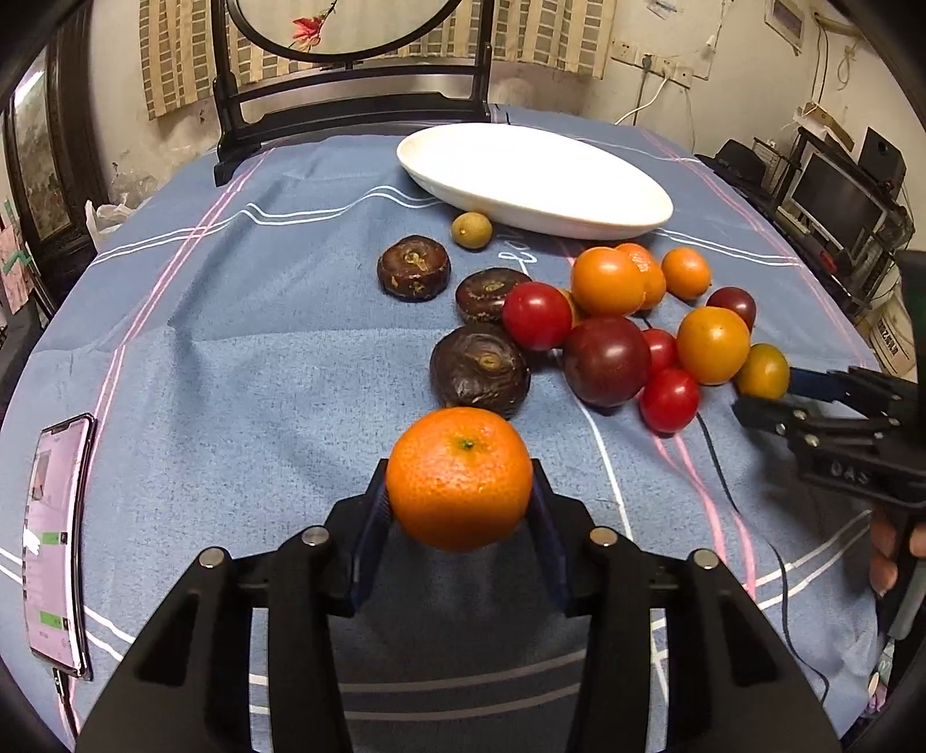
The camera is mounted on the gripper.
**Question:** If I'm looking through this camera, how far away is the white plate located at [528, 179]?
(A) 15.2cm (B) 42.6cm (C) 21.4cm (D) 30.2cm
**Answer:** D

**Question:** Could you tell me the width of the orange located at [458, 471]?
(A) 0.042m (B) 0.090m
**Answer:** A

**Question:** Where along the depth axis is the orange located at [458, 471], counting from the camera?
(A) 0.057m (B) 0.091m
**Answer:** B

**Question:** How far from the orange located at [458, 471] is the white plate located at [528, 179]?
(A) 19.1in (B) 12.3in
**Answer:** B

